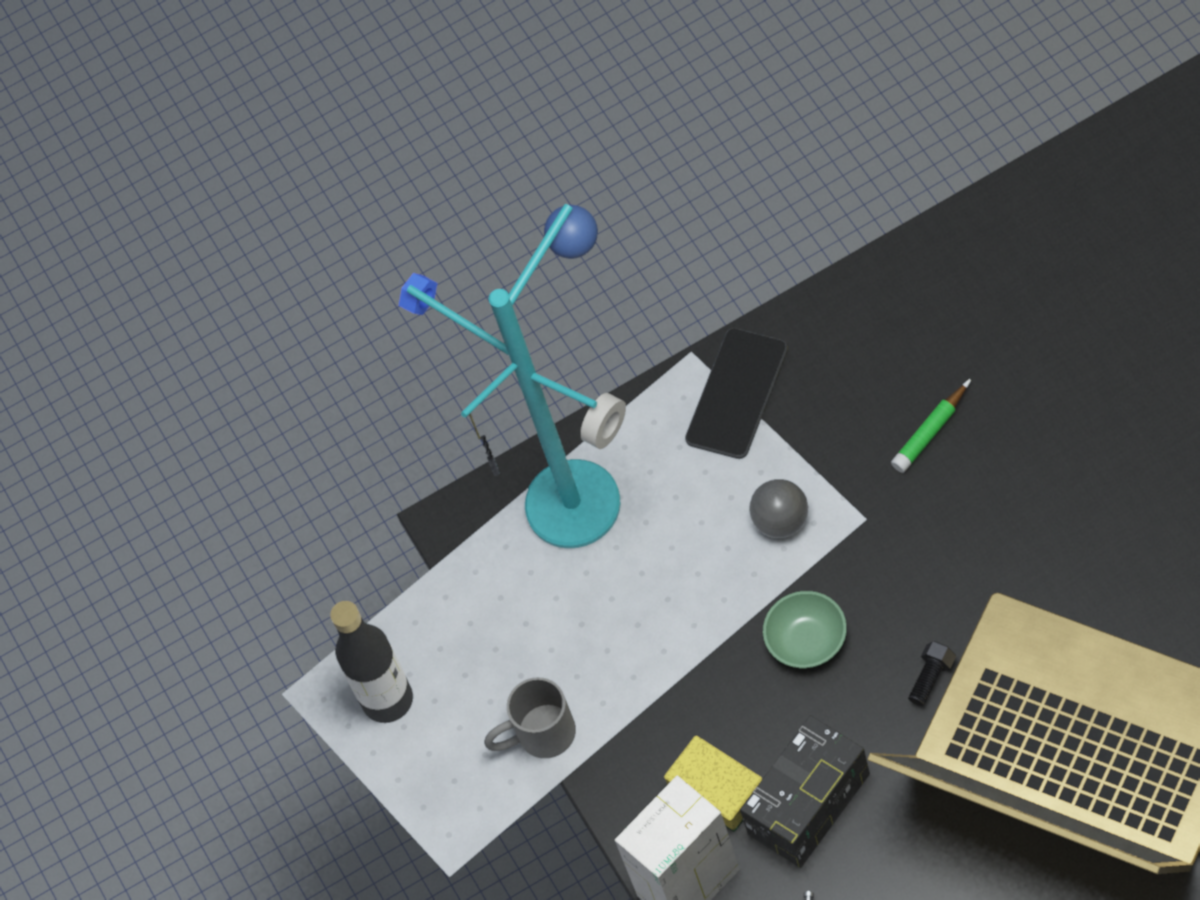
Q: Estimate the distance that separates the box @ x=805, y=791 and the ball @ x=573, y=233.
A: 0.65 meters
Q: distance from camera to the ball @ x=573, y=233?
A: 4.06 meters
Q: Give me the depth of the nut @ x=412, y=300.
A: 4.17 meters
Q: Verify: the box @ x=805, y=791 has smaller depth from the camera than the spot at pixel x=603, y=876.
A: Yes
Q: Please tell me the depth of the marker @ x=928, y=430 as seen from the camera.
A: 4.41 meters
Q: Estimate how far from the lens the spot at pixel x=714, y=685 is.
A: 4.32 meters
